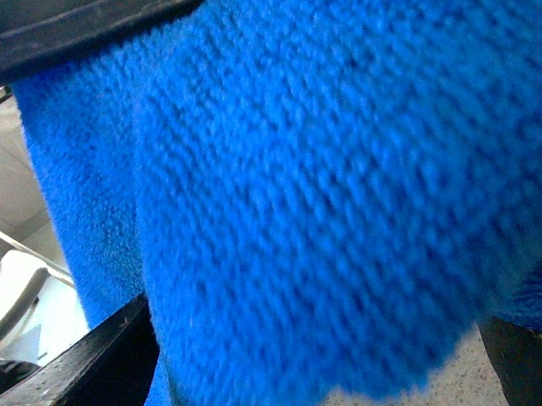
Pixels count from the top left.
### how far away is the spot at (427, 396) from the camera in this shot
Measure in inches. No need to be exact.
~12 in.

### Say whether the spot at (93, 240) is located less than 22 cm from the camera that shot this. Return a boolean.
True

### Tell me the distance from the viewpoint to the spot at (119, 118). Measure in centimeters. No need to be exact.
~8 cm.

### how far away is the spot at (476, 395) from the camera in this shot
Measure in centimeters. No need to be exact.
~28 cm.

